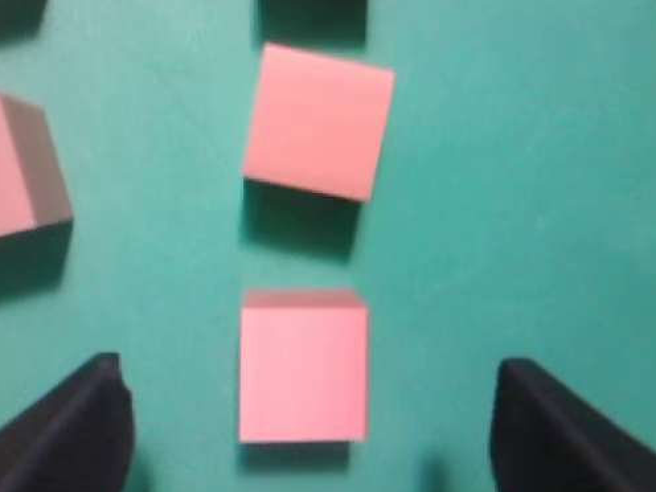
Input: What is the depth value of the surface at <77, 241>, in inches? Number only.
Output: 6.6
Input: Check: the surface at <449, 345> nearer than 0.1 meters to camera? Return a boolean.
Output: false
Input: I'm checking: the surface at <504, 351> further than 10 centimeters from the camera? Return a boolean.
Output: true
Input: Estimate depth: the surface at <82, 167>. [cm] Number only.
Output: 16.7
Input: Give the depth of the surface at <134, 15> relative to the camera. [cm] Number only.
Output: 16.4
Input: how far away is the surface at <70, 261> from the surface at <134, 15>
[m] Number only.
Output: 0.066
